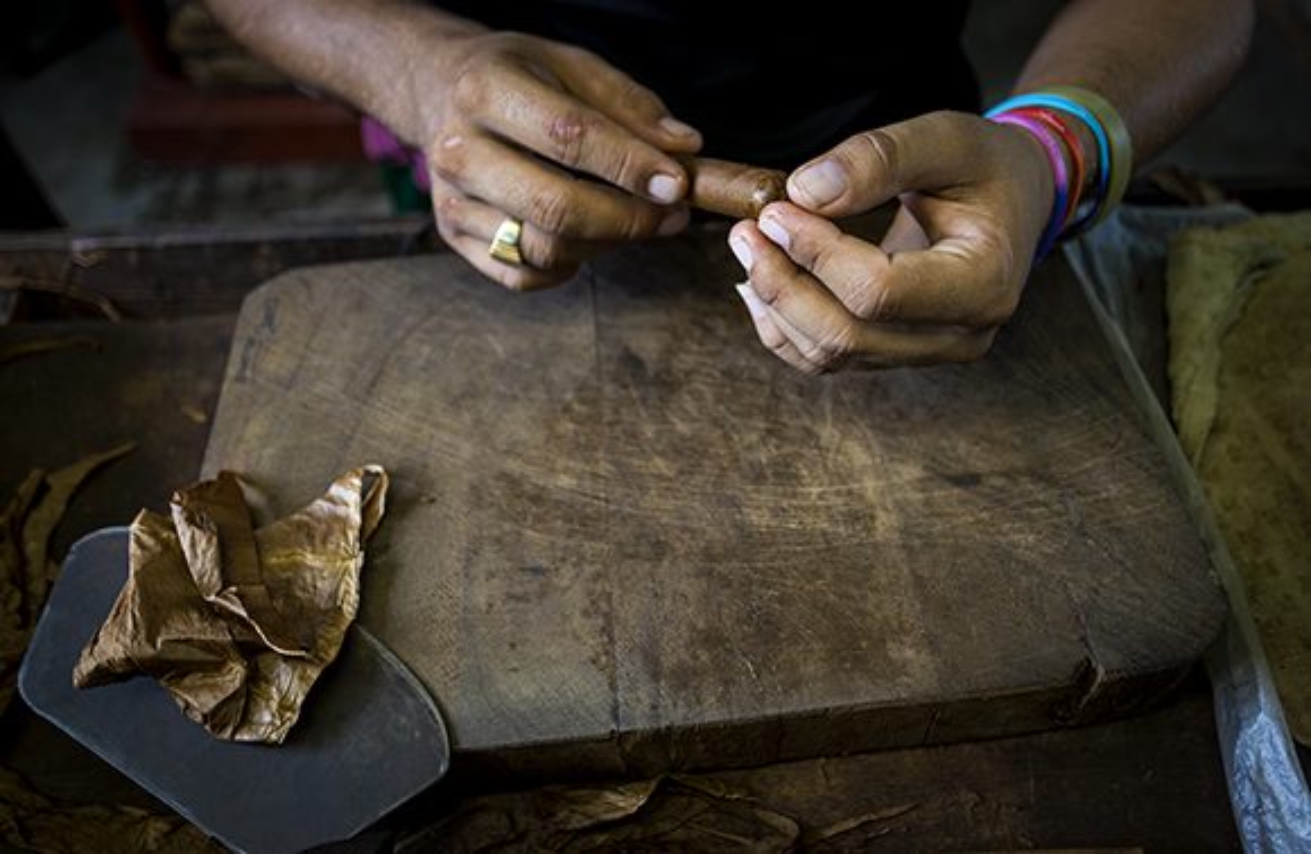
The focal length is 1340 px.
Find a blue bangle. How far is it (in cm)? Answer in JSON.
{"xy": [1086, 120], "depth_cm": 65.4}
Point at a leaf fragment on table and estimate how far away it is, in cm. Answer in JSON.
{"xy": [238, 602], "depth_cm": 56.4}
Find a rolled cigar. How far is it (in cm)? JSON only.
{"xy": [733, 186], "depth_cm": 60.8}
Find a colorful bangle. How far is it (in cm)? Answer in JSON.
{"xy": [1054, 177], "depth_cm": 63.0}
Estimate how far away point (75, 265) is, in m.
0.800
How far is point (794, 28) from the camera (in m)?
0.779
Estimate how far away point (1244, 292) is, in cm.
72.5
